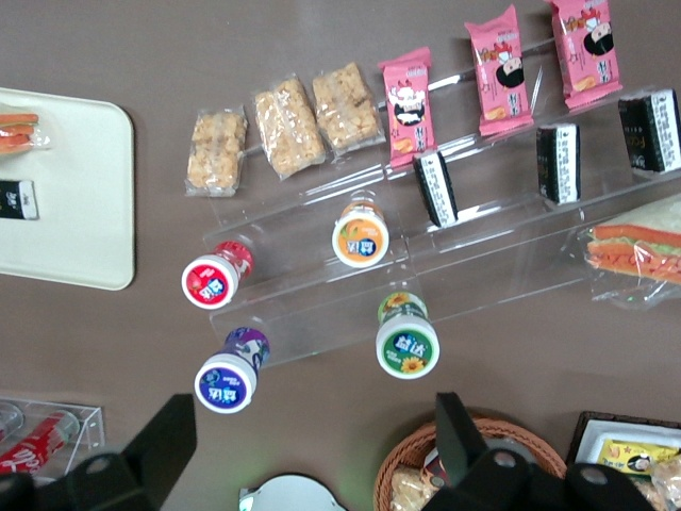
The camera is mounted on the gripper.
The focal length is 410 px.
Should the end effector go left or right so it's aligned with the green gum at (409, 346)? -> Right.
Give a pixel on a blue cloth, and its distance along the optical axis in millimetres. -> Can't see any blue cloth.
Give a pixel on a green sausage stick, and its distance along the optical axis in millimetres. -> Not found.
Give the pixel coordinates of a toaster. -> Not in frame.
